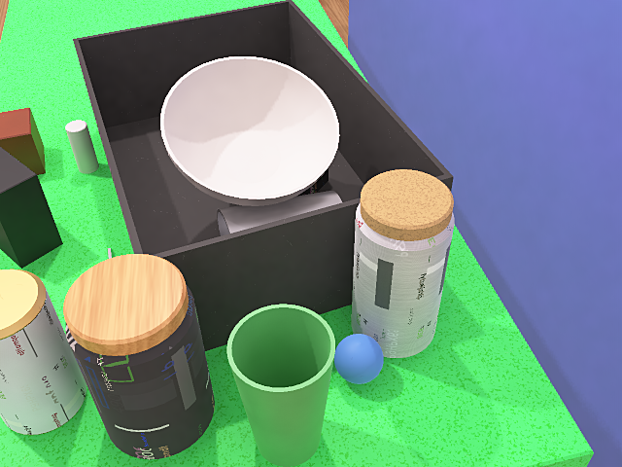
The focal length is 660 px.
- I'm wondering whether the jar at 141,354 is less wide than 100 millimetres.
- Yes
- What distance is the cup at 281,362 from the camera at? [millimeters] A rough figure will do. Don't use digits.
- Four hundred eighty-one millimetres
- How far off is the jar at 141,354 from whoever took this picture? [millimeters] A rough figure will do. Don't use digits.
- Four hundred seven millimetres
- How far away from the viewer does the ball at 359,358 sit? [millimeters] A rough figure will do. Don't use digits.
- Five hundred ten millimetres
